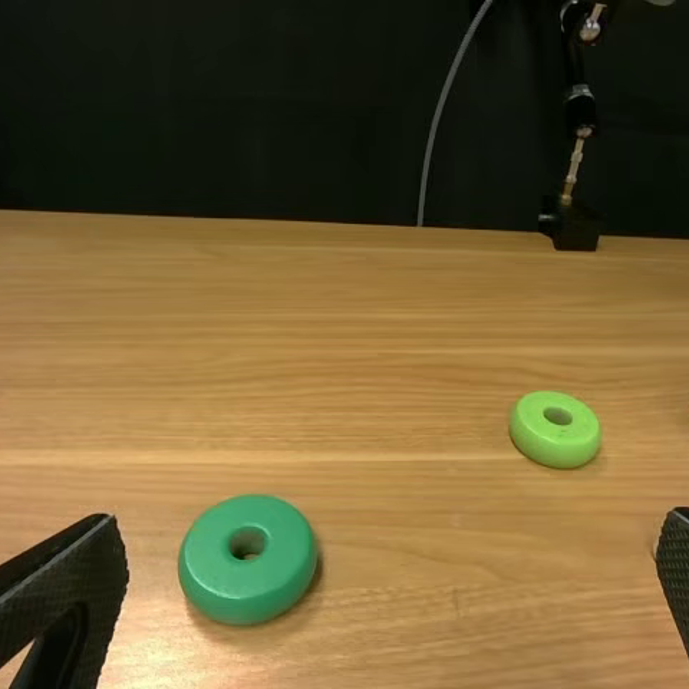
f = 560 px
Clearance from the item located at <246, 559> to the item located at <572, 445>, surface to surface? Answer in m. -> 0.13
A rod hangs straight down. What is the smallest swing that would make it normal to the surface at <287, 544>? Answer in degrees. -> 2
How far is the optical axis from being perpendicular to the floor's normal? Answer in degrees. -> 33
